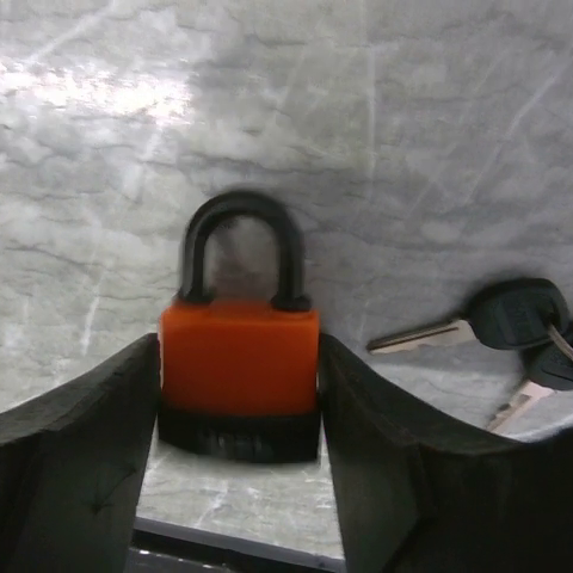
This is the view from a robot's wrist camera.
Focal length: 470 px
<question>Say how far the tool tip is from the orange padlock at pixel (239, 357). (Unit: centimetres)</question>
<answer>2.6</answer>
